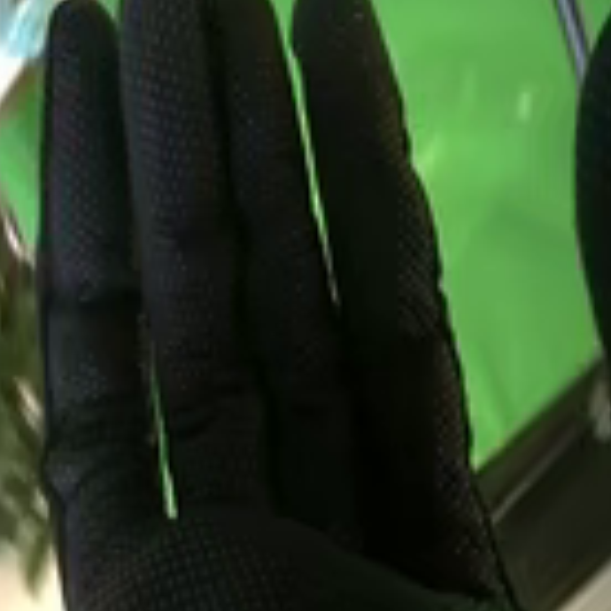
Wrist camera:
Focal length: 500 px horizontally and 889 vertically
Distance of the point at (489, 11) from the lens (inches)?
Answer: ~52.7 inches
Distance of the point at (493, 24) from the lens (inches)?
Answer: ~53.0 inches
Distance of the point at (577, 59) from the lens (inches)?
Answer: ~19.4 inches
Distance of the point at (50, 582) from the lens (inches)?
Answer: ~114.5 inches
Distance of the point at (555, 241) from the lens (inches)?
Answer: ~58.2 inches
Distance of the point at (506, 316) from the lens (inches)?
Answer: ~58.8 inches
